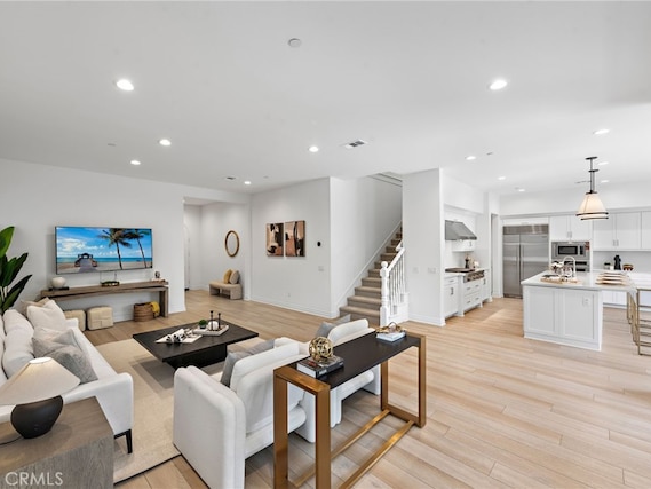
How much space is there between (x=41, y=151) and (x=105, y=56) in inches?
133

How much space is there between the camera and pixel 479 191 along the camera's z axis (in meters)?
7.81

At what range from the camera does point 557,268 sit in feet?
18.3

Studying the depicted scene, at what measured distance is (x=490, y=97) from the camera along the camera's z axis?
9.43ft

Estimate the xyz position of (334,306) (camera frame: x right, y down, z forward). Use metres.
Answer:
(0.18, 1.26, 6.33)

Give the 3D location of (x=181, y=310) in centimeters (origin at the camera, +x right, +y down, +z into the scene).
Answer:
(-319, 146, 673)

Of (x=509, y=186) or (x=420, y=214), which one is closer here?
(x=420, y=214)

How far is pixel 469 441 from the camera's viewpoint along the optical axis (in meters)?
2.43

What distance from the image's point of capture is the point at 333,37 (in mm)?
2007

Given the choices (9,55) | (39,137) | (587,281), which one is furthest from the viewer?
(587,281)

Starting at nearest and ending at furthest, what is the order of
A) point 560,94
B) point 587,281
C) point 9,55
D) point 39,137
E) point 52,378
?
point 52,378 → point 9,55 → point 560,94 → point 39,137 → point 587,281

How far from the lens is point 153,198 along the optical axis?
20.9ft

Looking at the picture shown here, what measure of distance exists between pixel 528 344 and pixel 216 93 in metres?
5.29

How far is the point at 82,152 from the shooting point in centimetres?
444

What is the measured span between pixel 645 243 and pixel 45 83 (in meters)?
10.6

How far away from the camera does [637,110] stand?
3.22 meters

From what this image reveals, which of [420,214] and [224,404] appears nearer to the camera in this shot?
[224,404]

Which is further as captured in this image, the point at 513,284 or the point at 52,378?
the point at 513,284

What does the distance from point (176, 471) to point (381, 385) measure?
5.74 ft

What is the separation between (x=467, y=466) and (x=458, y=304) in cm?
466

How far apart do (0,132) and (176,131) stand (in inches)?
83.2

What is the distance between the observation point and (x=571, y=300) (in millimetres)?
4657

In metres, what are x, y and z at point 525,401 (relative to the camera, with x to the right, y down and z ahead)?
(1.94, 1.52, 3.05)
